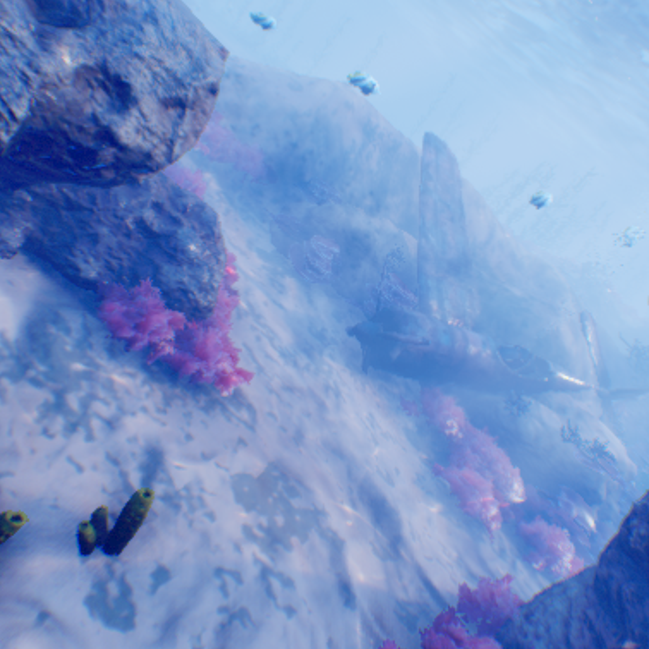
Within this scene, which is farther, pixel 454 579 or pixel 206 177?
pixel 206 177

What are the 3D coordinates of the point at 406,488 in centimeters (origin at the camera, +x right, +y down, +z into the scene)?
(140, 267, 943)

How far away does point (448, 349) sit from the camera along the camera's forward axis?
12.1 metres

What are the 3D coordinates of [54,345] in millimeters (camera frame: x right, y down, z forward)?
(-2823, 179, 6208)

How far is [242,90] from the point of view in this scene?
15785mm

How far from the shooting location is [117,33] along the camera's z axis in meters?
5.31

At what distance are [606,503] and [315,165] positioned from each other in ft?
38.4

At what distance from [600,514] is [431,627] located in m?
9.21

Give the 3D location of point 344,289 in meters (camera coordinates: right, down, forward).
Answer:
(0.55, -0.95, 13.90)

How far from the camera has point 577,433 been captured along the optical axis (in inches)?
478

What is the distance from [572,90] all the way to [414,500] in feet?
133

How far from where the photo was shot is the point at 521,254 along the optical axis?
20.0 m

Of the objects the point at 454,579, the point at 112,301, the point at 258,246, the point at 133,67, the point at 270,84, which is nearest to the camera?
the point at 133,67

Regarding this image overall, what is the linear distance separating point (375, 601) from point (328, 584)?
0.60m

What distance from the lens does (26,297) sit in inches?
251

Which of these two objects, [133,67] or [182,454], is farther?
[182,454]

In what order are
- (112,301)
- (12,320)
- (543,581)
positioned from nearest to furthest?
1. (12,320)
2. (112,301)
3. (543,581)

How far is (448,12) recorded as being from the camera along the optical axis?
45.0 metres

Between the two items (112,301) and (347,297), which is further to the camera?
(347,297)

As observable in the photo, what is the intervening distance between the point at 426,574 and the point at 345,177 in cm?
1181

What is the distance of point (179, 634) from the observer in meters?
4.72

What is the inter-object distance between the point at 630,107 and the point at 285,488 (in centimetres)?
3638

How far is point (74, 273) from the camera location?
6910 mm
